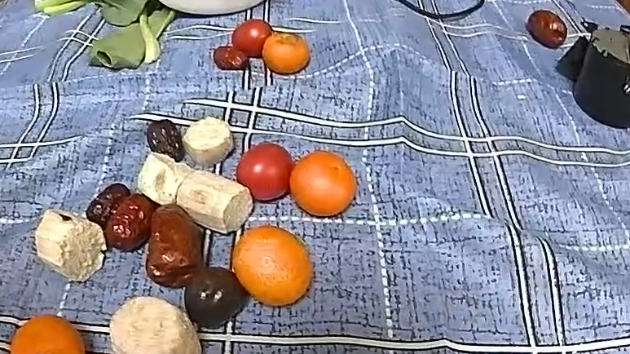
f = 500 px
### If the image is split into two equal columns numbered 0 and 1 from the right, which holds the date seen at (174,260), column 0 or column 1?
Column 1

### Treated as a south-up map, would the date lie to the south of the red tomato seen at (264,168)?
No

